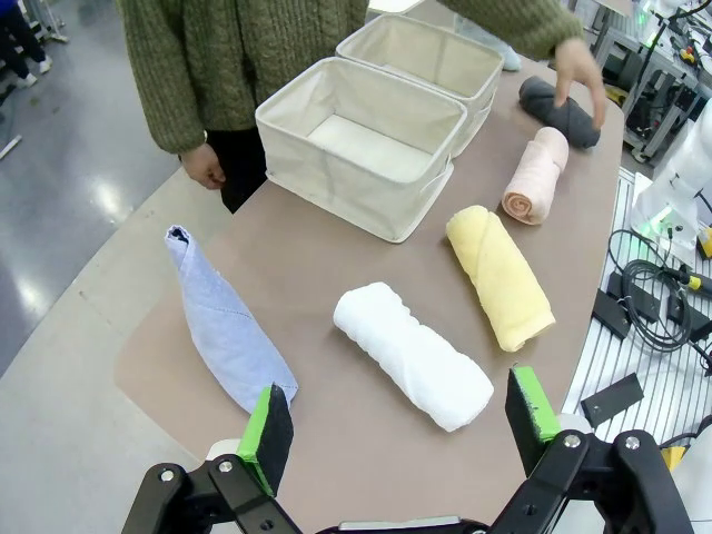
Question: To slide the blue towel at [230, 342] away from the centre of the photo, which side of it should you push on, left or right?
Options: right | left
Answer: right

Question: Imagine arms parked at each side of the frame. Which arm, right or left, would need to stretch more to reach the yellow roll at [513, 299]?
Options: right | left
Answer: left

